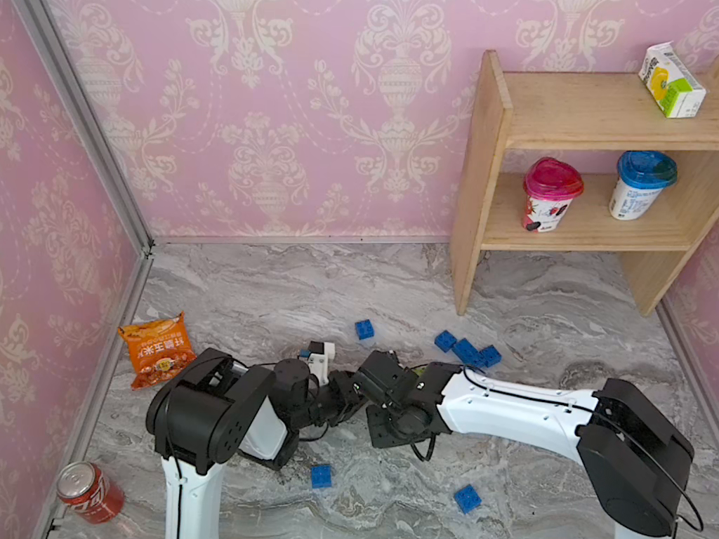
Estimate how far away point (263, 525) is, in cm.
83.6
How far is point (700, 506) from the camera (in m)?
0.84
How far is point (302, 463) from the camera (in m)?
0.90
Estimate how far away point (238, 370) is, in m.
0.65
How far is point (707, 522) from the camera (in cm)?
83.6
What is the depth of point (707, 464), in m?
0.89
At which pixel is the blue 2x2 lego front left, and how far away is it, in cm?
(323, 477), 86.2 cm
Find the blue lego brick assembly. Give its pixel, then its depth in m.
(489, 356), 1.008 m
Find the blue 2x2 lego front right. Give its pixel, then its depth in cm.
(467, 499), 83.8 cm
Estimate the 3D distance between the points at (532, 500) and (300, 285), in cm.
62.1
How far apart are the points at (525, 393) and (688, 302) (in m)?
0.76
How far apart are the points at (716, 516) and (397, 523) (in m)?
0.52
